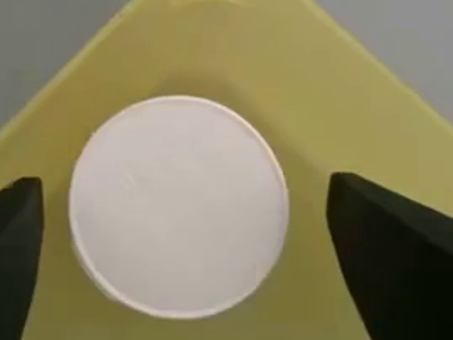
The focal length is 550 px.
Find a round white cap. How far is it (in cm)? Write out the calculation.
Location: (179, 207)
Edges: (178, 96), (178, 318)
Size in pixels = 318 - 96 = 222 px
Real size ≈ 4.6 cm
Depth = focal length × real size / size in pixels = 550 × 4.6 / 222 = 11.4 cm
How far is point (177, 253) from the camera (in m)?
0.113
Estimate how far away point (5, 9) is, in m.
0.194
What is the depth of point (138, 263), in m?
0.113
